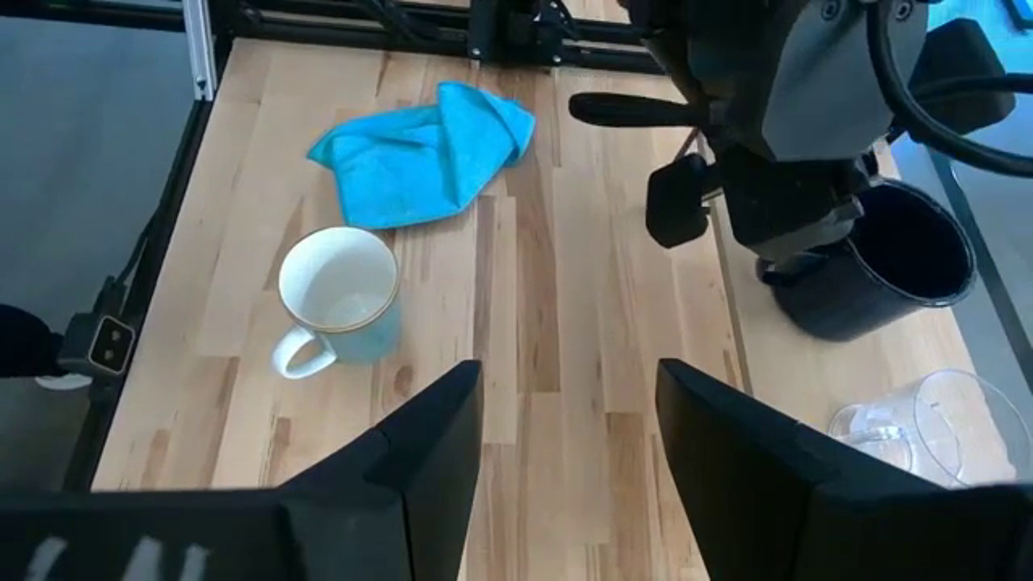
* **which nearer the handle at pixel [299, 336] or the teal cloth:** The handle.
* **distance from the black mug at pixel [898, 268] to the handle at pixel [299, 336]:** 46.9 centimetres.
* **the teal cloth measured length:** 24.5 centimetres.
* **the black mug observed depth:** 39.7 centimetres.
